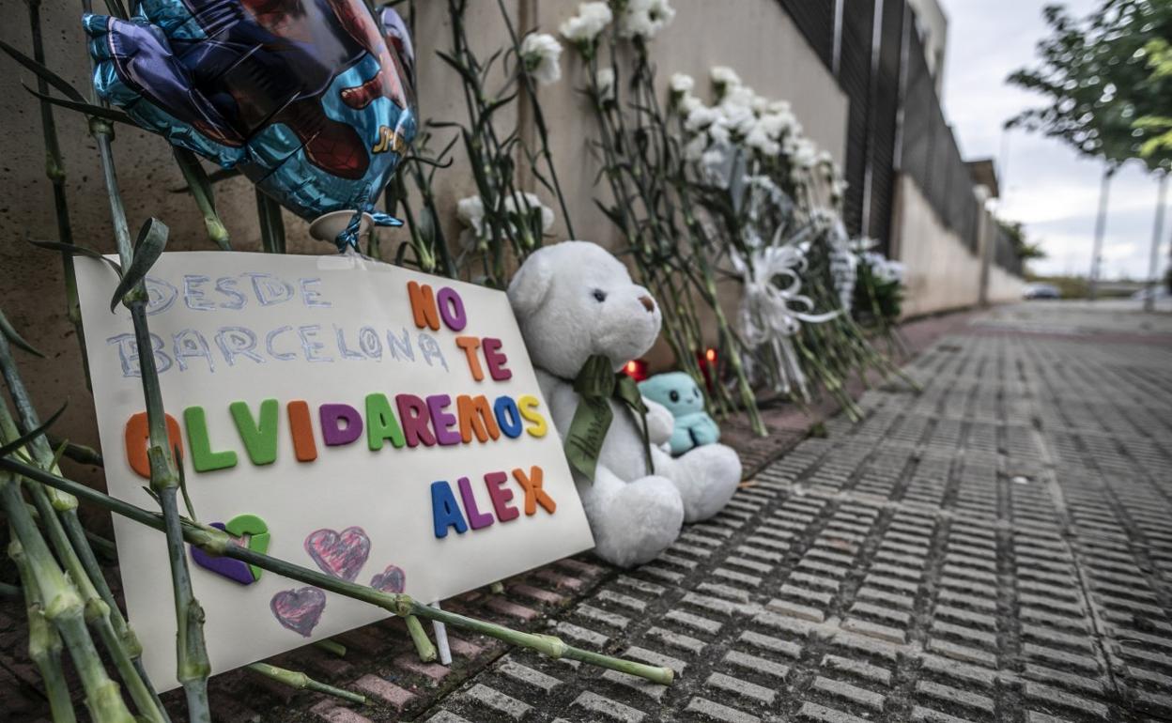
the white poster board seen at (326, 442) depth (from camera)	51.0 cm
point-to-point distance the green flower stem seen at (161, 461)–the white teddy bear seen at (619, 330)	40.4 cm
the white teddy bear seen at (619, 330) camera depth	68.9 cm
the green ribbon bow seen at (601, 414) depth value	69.3 cm
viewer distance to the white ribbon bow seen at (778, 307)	117.7 cm
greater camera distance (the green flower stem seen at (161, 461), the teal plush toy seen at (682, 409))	the teal plush toy
